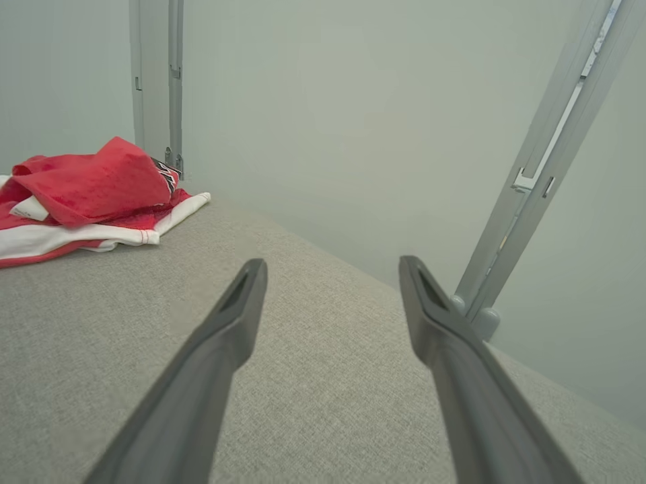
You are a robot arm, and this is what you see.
* **nearest to cam (the point at (316,147)|the point at (573,33)):** The point at (573,33)
* **viewer distance to the garment at (58,195):** 0.31 metres
* **estimated depth of the point at (212,419):** 0.07 metres
